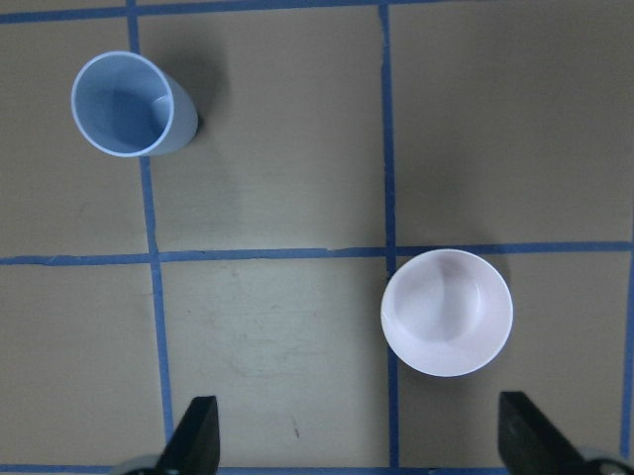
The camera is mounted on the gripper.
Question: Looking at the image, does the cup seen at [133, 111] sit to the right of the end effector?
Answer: No

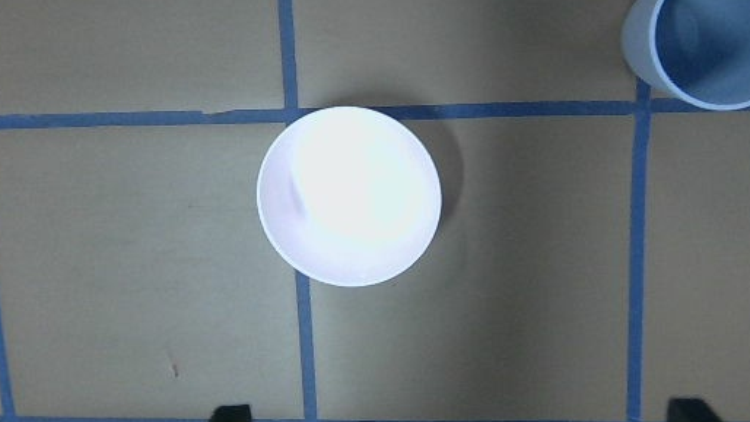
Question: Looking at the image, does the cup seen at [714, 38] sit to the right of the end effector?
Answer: Yes

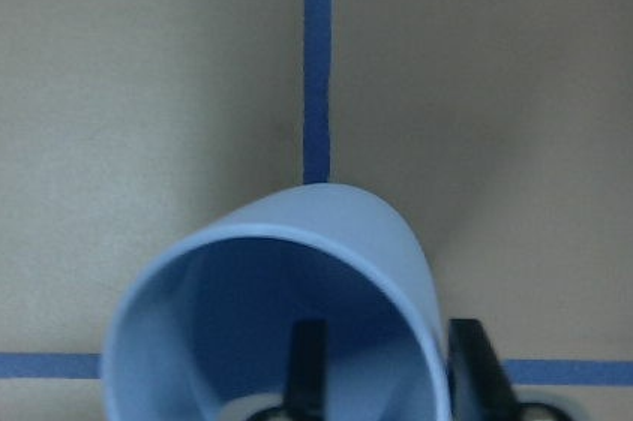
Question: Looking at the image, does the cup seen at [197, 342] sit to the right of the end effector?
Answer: No

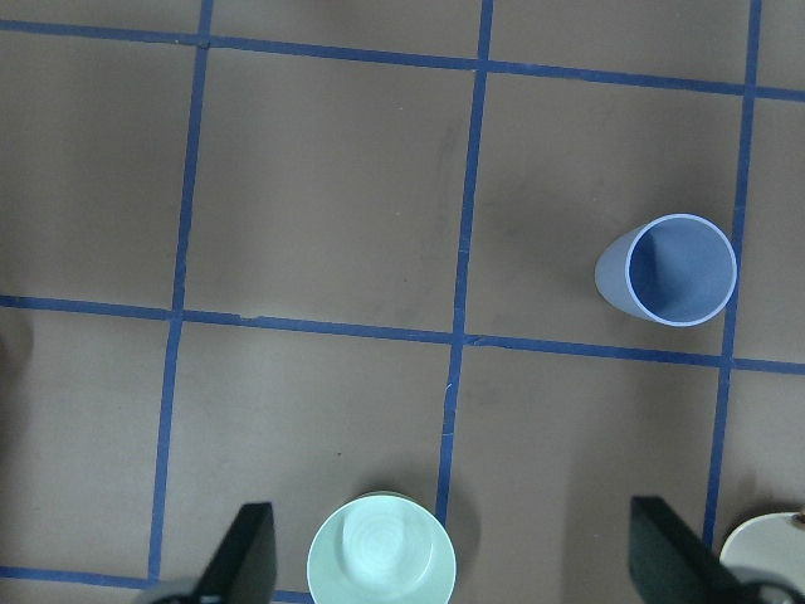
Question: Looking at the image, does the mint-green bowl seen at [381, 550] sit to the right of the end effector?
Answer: No

